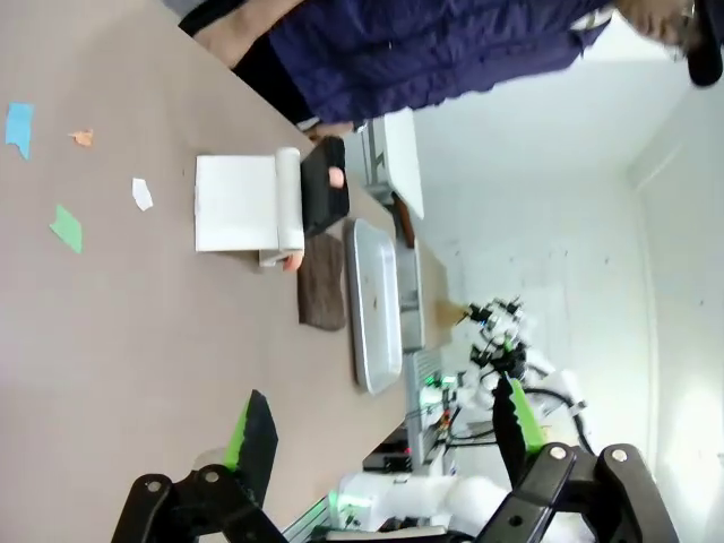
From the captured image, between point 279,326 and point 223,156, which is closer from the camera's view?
point 223,156

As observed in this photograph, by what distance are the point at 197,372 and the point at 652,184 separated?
3505 mm

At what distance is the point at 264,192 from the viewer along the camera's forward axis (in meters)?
0.406

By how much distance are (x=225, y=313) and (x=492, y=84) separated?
2.076 ft

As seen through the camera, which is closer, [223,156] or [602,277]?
[223,156]

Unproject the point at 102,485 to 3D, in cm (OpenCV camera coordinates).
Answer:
(-20.4, 14.7, 23.9)

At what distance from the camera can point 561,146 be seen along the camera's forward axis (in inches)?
117.97

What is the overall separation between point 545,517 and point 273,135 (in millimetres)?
578

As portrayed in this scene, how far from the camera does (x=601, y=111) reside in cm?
250.4

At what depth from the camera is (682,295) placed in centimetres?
232.0

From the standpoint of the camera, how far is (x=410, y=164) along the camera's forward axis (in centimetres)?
164.2

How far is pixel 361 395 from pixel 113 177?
2.061 ft

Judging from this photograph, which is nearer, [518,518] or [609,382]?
[518,518]

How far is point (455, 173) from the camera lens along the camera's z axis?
3.686 m

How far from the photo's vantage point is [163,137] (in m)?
0.341

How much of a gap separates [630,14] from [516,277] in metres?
3.112

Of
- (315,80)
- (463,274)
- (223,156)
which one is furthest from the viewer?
(463,274)

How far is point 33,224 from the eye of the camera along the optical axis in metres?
0.210

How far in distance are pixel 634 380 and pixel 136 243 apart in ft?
11.775

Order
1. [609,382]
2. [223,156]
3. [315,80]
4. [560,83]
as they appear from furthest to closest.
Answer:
[609,382] > [560,83] > [315,80] > [223,156]

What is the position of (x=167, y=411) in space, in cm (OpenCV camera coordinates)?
(-18.0, 10.6, 32.3)

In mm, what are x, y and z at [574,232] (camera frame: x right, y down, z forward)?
(1796, -529, 3273)

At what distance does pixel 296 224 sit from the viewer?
40.3 centimetres
